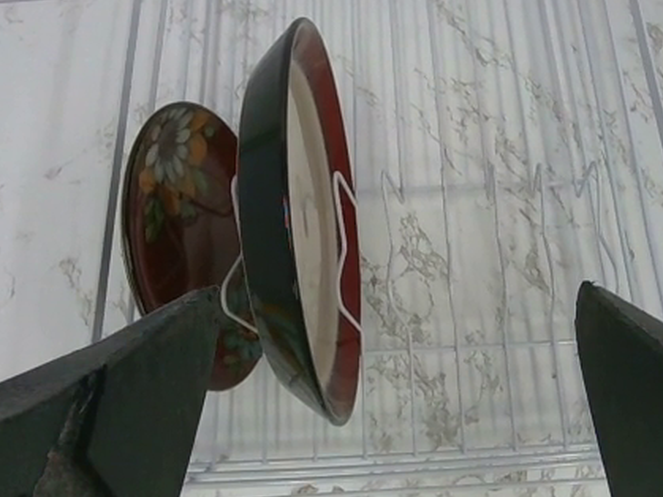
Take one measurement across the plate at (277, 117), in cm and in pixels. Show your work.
True size ≈ 15.7 cm
Edges: (283, 33), (312, 407)
Size in the image = sqrt((312 - 283)^2 + (407 - 33)^2) = 375 px
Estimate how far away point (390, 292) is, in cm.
42.4
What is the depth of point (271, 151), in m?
0.230
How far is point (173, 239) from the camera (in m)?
0.321
